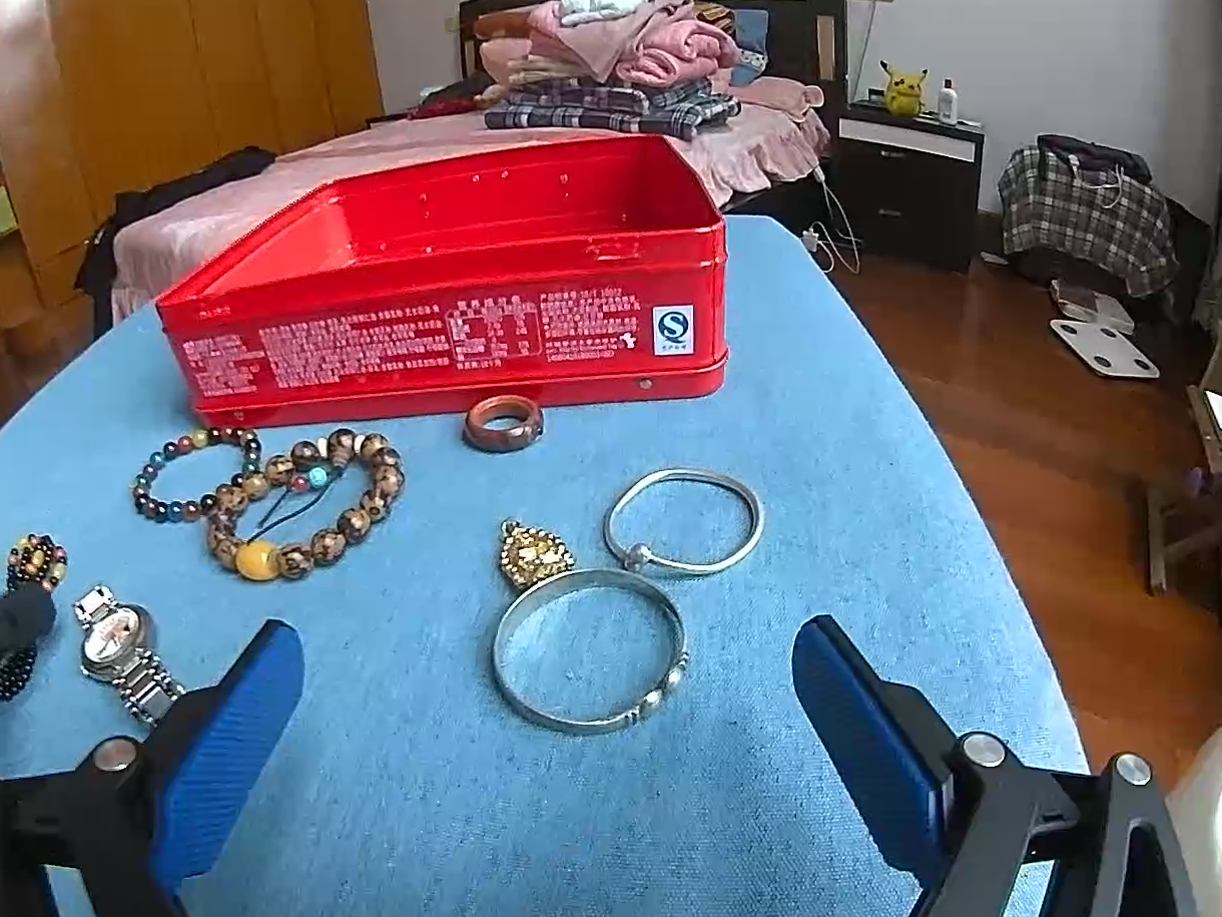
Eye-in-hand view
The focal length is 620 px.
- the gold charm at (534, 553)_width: 1.8 cm
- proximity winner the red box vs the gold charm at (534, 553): the gold charm
